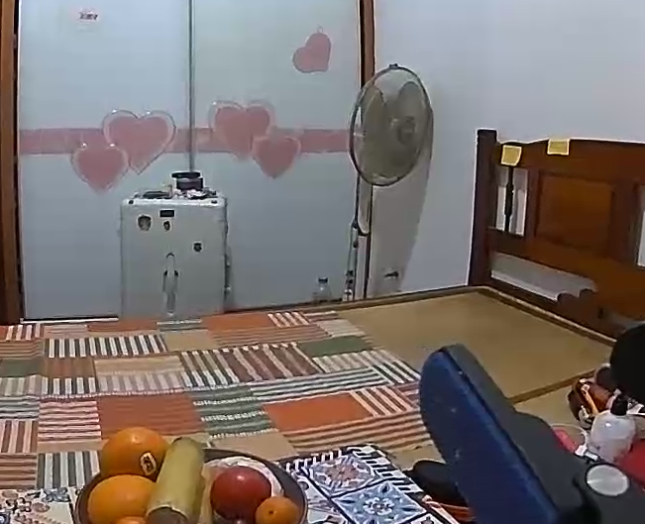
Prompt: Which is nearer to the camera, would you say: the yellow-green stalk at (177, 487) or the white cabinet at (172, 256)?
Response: the yellow-green stalk

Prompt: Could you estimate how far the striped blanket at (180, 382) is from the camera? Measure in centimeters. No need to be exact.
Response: Estimated at 124 centimeters.

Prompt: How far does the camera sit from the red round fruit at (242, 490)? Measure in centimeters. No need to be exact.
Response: The depth is 47 centimeters.

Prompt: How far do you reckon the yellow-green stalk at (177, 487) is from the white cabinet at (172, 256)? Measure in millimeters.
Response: They're about 1676 millimeters apart.

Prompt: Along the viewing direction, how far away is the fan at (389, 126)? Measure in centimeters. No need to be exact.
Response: Its depth is about 213 centimeters.

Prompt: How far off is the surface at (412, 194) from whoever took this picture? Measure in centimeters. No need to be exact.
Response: Approximately 243 centimeters.

